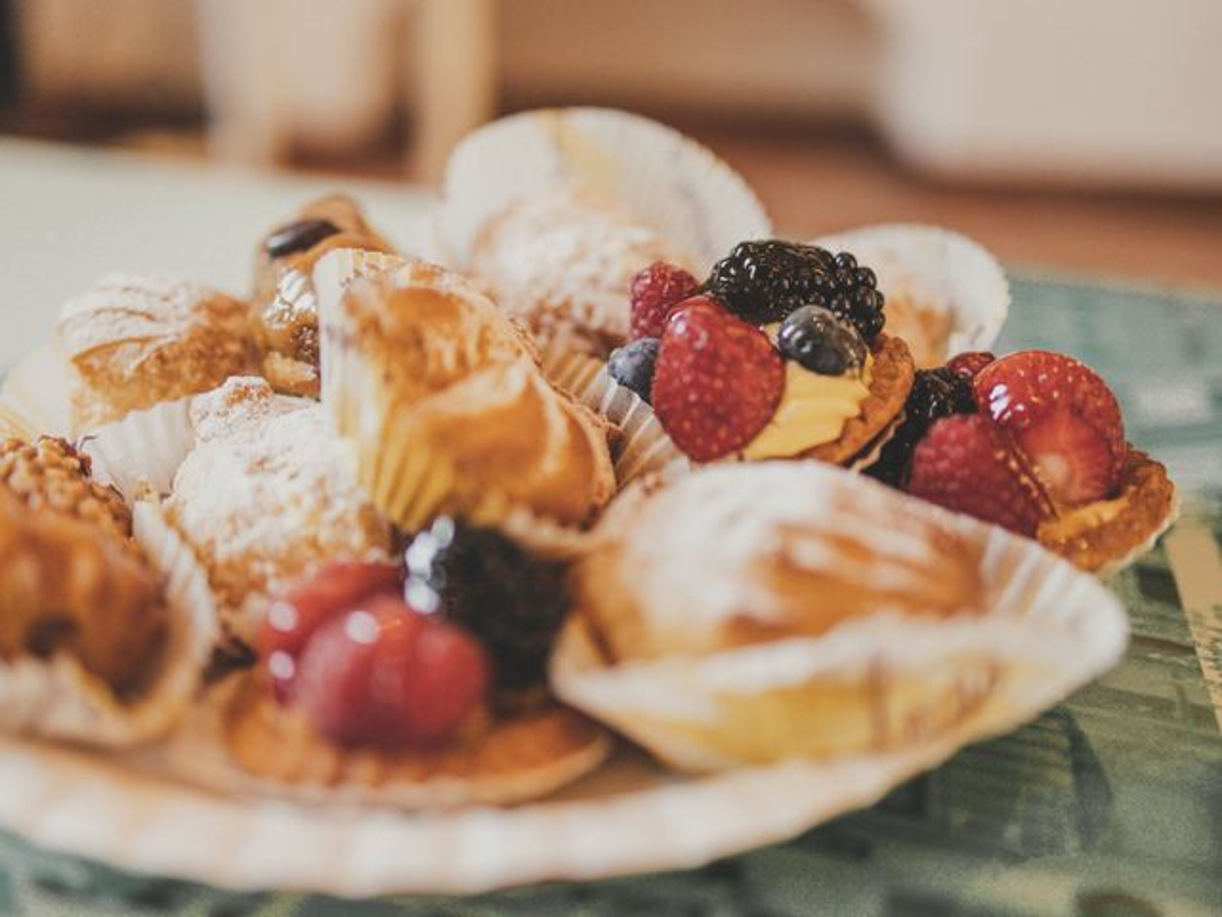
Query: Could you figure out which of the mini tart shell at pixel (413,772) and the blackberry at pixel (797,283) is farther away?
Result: the blackberry
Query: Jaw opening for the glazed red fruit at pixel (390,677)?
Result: 0.9 in
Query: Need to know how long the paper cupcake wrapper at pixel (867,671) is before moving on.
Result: 2.7 in
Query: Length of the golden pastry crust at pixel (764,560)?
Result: 2.1 in
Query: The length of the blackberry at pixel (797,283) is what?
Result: 1.1 in
